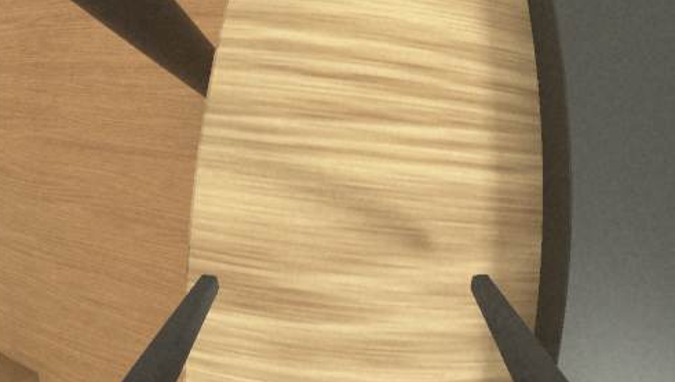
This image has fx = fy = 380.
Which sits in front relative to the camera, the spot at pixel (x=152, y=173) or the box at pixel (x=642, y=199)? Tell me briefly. Closer: the box at pixel (x=642, y=199)
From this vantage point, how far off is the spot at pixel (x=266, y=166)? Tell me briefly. Looks like 14.3 cm.
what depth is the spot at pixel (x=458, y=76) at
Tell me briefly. Approximately 14.3 cm.
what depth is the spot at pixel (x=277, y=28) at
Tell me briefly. About 14.2 cm.
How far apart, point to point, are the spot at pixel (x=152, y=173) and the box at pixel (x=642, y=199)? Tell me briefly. Roughly 97.0 cm in a straight line.
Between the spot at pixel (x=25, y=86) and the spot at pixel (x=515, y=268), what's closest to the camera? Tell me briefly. The spot at pixel (x=515, y=268) is closest.
